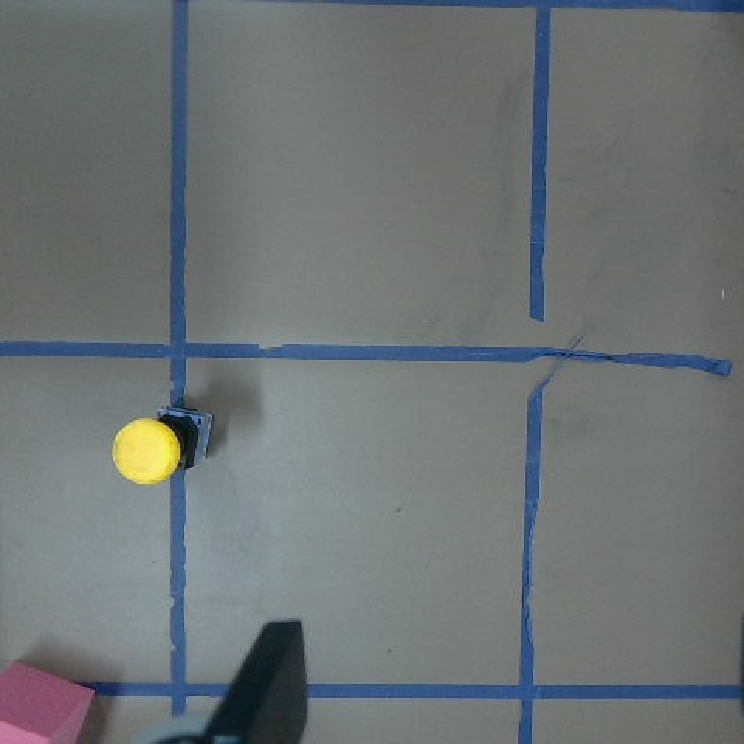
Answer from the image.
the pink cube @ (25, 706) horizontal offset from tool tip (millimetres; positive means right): -296
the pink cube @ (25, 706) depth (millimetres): 458
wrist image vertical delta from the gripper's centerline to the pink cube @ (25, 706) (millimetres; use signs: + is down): +185
